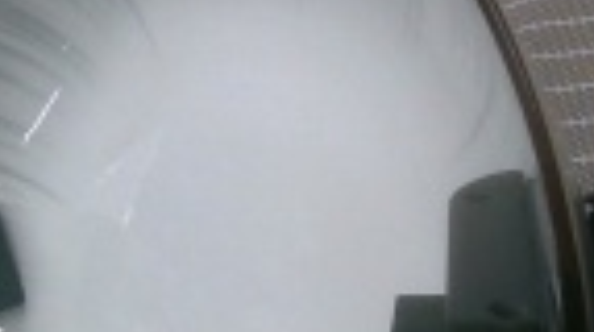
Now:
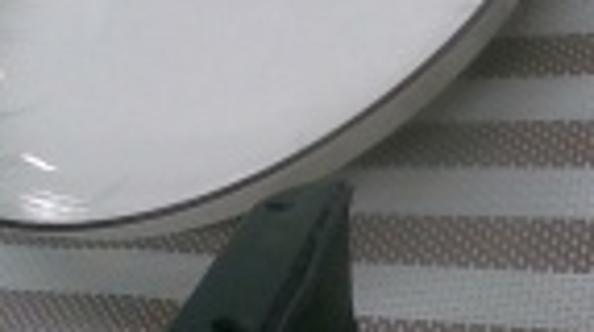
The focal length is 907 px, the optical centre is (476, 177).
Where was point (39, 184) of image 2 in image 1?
out of view
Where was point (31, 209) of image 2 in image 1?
out of view
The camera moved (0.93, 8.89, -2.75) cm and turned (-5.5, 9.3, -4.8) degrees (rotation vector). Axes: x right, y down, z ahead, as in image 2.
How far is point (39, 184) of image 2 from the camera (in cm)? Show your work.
Match in image 1: out of view, so can't triangulate
Depth by eye ≈ 20.7 cm
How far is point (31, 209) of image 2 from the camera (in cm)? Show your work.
Match in image 1: out of view, so can't triangulate
Depth by eye ≈ 19.2 cm
